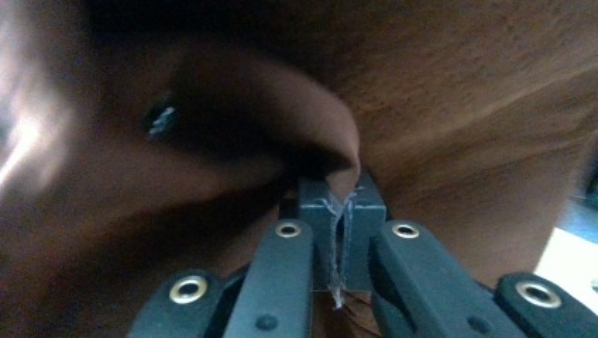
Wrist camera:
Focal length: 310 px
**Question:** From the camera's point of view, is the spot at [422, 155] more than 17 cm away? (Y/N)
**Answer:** N.

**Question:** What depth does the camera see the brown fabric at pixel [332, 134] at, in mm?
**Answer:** The camera is 97 mm from the brown fabric at pixel [332, 134].

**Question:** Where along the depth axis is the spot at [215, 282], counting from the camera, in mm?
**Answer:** Its depth is about 61 mm.

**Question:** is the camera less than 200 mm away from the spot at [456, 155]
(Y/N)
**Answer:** Y.

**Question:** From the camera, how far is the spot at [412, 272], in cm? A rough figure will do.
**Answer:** Close to 6 cm.

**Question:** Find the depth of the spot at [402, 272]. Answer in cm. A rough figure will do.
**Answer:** Approximately 6 cm.

